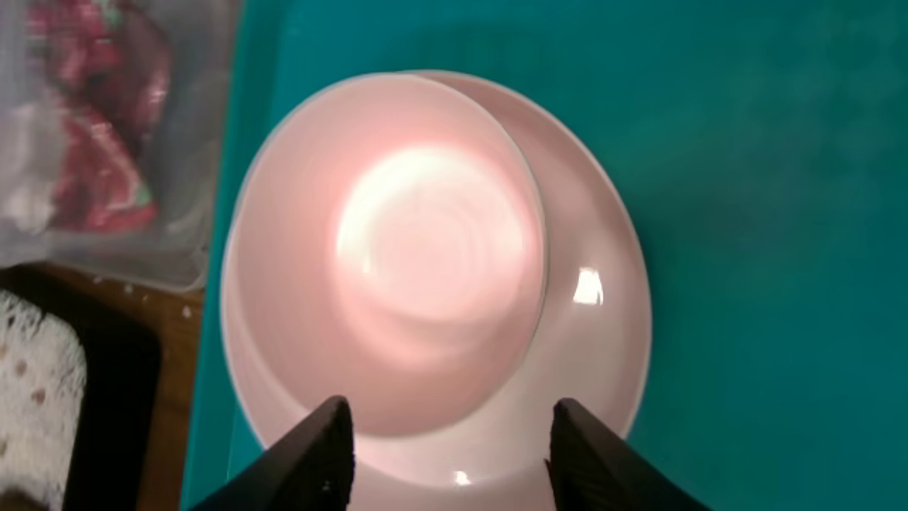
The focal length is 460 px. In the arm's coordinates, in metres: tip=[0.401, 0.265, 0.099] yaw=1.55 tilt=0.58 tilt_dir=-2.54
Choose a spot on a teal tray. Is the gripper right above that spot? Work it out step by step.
Teal tray: pixel (732, 100)
Going straight down, the gripper lands at: (532, 353)
Gap right in the image ~ 0.069 m
Gap up in the image ~ 0.091 m
Image right, in the arm's axes = (cos(yaw), sin(yaw)) = (cos(1.55), sin(1.55)) = (0.021, 1.000)
Image up, in the arm's axes = (-sin(yaw), cos(yaw)) = (-1.000, 0.021)
Move = gap right * image right + gap up * image up = 0.069 * (0.021, 1.000) + 0.091 * (-1.000, 0.021) = (-0.090, 0.071) m
Target = tip + move = (0.401, 0.265) + (-0.090, 0.071) = (0.311, 0.336) m
Distance to move = sqrt((-0.090)**2 + 0.071**2) = 0.115 m
Lined up (within 0.02 m)? 0.115 >= 0.02, so no
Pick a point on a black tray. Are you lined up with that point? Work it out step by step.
Black tray: pixel (121, 345)
Going straight down, the gripper lands at: (532, 353)
Gap right in the image ~ -0.230 m
Gap up in the image ~ -0.013 m
Image right, in the arm's axes = (cos(yaw), sin(yaw)) = (cos(1.55), sin(1.55)) = (0.021, 1.000)
Image up, in the arm's axes = (-sin(yaw), cos(yaw)) = (-1.000, 0.021)
Move = gap right * image right + gap up * image up = -0.230 * (0.021, 1.000) + (-0.013) * (-1.000, 0.021) = (0.008, -0.230) m
Target = tip + move = (0.401, 0.265) + (0.008, -0.230) = (0.409, 0.035) m
Distance to move = sqrt(0.008**2 + (-0.230)**2) = 0.230 m
Lined up (within 0.02 m)? 0.230 >= 0.02, so no
